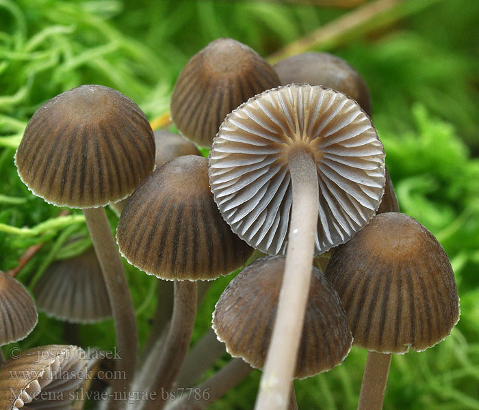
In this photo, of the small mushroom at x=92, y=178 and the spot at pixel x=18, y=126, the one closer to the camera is the small mushroom at x=92, y=178.
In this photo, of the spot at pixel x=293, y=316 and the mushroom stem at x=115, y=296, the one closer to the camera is the spot at pixel x=293, y=316.
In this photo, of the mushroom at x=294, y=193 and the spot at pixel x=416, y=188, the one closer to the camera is the mushroom at x=294, y=193.
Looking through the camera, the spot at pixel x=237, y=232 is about 3.6 in away.
